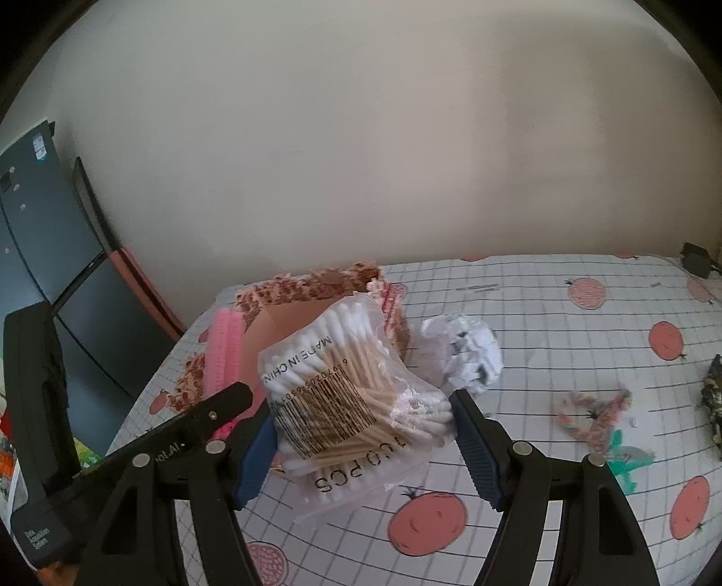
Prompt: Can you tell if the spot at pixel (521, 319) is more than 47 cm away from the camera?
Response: No.

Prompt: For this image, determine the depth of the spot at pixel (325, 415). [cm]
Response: 9.6 cm.

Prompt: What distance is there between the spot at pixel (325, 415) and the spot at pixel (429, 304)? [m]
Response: 0.339 m.

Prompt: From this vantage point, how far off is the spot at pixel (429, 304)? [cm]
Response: 41.1 cm.

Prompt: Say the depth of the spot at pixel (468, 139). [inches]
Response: 14.6 in.

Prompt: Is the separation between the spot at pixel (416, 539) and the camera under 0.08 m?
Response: No.

